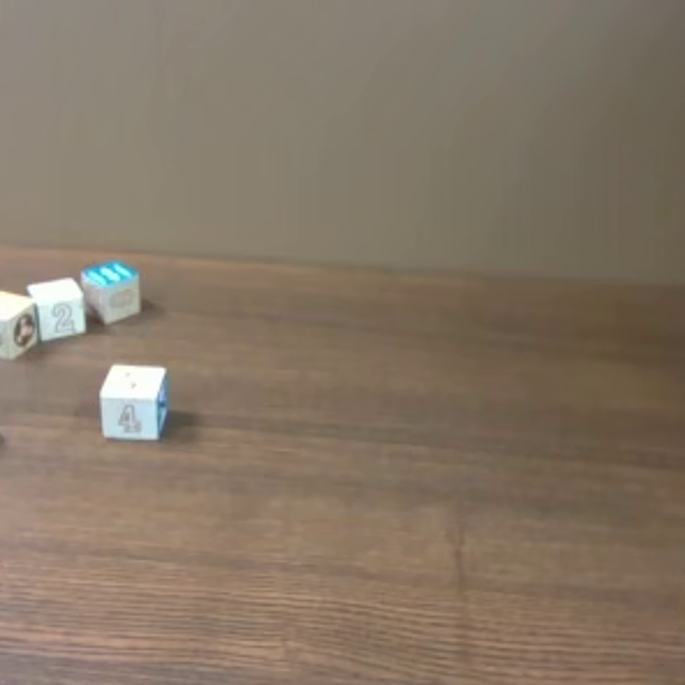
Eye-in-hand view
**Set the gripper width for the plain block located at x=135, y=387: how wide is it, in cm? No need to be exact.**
4 cm

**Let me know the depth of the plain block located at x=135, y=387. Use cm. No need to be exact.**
40 cm

